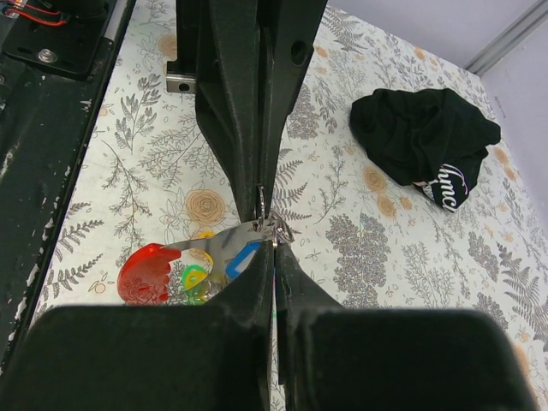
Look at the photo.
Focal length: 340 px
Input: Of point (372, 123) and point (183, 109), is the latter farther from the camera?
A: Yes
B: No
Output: B
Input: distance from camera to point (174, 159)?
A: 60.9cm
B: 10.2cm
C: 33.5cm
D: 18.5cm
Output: C
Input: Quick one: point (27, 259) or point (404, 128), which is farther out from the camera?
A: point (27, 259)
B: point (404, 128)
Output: B
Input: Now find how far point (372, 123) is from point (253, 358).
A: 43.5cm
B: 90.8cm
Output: A
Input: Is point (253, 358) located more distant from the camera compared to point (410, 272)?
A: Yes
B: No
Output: B
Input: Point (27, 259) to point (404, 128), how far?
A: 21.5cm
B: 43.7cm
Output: B
